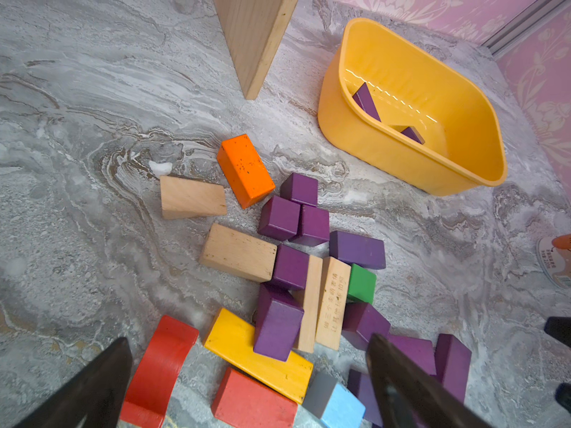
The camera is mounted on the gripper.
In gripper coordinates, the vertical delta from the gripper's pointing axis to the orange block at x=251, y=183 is 0.8 cm up.
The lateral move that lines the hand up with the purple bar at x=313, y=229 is 6.0 cm right.
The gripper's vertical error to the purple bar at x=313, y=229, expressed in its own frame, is 3.0 cm down.
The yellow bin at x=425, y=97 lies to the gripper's right.
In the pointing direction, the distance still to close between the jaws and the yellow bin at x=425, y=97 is 33.5 cm.
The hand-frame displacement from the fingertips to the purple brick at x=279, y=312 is 2.3 cm right, 6.3 cm down and 7.1 cm forward.
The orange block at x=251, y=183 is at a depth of 22.2 cm.
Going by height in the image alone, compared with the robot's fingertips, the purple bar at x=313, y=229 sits higher.
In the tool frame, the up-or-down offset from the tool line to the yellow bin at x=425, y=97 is 6.7 cm up.
